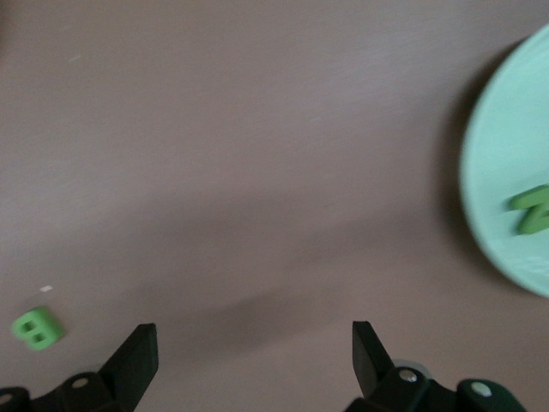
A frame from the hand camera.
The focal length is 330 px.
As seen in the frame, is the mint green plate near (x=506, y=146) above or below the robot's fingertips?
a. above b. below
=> a
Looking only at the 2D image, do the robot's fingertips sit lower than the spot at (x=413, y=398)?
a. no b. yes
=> a
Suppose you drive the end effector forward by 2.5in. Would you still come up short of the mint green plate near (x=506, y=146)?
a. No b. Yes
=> b
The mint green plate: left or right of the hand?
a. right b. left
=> a
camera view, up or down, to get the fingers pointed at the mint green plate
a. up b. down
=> a
